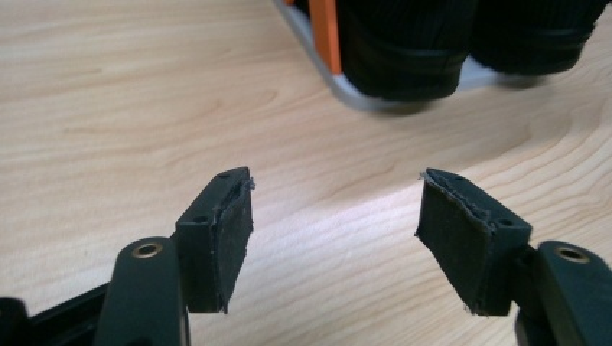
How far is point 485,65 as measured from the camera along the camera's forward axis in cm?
33.6

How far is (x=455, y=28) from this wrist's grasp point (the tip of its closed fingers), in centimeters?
20.5

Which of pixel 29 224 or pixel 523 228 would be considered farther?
pixel 29 224

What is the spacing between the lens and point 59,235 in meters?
0.162

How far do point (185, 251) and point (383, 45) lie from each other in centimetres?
23.4

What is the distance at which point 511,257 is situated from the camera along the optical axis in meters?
0.072

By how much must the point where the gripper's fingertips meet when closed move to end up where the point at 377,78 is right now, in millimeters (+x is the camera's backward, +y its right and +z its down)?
(-157, 52, -89)

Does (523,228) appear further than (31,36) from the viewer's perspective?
No

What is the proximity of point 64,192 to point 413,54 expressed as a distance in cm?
25.8

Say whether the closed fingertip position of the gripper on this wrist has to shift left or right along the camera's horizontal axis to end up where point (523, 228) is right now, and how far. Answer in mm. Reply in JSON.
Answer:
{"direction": "right", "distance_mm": 39}

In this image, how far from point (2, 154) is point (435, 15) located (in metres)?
0.295

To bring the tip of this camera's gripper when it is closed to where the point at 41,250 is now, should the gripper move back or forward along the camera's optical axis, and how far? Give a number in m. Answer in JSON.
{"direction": "forward", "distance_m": 0.039}

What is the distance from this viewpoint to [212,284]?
74 mm

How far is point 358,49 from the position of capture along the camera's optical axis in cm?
26.9

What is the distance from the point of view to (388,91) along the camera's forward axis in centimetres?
27.3

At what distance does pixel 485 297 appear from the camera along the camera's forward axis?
75mm

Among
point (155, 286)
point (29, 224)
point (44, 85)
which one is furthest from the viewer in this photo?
point (44, 85)

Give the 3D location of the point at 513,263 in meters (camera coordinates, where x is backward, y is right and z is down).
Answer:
(-0.072, 0.048, 0.021)

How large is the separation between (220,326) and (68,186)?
0.121 m

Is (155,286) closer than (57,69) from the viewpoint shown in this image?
Yes

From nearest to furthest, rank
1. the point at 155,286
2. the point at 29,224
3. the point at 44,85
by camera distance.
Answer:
the point at 155,286 < the point at 29,224 < the point at 44,85

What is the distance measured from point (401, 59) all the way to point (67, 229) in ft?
0.833

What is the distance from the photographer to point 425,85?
0.878ft

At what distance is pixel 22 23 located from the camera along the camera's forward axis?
0.267 m

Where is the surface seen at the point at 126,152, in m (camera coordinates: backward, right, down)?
(-0.226, -0.130, -0.015)

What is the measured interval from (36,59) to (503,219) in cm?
32.7

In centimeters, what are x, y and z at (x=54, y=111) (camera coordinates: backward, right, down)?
(-21.8, -17.7, -4.3)
